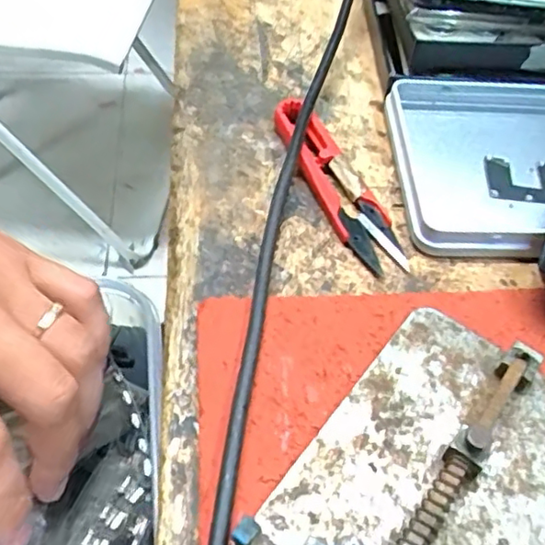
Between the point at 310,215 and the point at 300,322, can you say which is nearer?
the point at 300,322

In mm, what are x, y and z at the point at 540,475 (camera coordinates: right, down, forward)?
(85, 64, 196)

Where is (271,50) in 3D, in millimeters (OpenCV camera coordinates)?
(0, -123, 341)

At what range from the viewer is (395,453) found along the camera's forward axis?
0.199 meters

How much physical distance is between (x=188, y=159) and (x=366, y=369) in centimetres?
13.0

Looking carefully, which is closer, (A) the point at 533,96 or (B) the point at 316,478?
(B) the point at 316,478

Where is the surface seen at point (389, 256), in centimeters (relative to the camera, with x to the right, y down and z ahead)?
(4.8, -0.6, 25.7)

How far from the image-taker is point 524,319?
0.769 feet

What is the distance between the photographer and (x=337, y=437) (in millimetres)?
201

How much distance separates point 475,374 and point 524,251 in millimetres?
66

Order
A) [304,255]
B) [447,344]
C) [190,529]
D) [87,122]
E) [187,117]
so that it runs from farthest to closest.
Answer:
[87,122], [187,117], [304,255], [447,344], [190,529]

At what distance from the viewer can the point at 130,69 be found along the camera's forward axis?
145.8 cm

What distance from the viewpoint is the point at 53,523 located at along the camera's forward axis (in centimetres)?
26.0

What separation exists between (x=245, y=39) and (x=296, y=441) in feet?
0.762

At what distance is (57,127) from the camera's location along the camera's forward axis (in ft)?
4.532

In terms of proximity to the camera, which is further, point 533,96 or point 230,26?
point 230,26

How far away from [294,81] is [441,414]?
0.197 metres

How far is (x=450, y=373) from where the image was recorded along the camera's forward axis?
21.7cm

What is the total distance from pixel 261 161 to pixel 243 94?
0.158 ft

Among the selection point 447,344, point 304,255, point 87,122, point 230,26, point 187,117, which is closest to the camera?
point 447,344

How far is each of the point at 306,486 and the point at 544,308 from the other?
117 mm

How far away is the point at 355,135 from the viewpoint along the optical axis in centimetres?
30.4

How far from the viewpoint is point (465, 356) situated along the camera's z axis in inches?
8.70
